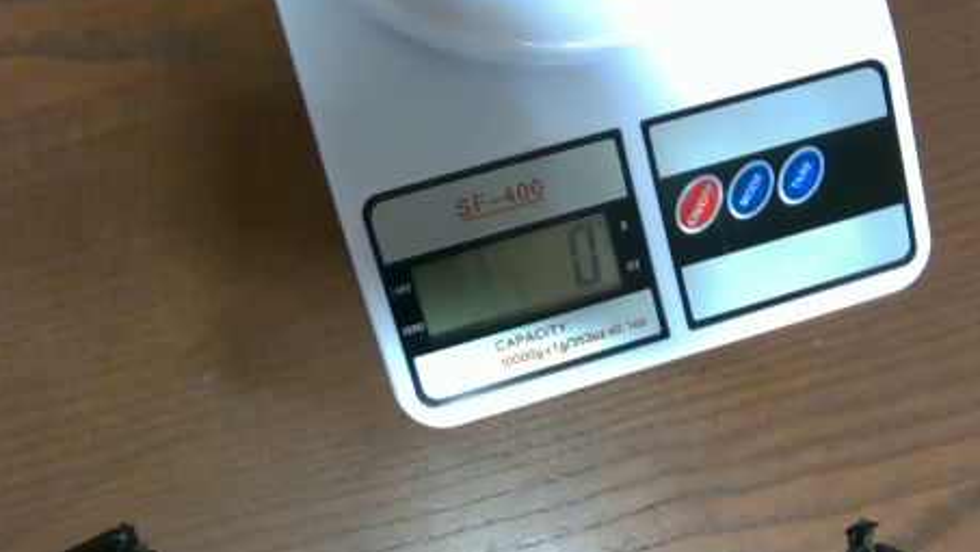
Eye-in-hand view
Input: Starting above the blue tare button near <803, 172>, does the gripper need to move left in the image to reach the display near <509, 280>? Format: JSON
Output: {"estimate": "yes"}
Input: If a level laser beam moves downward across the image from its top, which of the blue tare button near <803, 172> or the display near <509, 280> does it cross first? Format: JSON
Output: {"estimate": "the blue tare button"}
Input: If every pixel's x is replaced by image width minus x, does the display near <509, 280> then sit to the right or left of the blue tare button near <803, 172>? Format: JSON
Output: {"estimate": "right"}
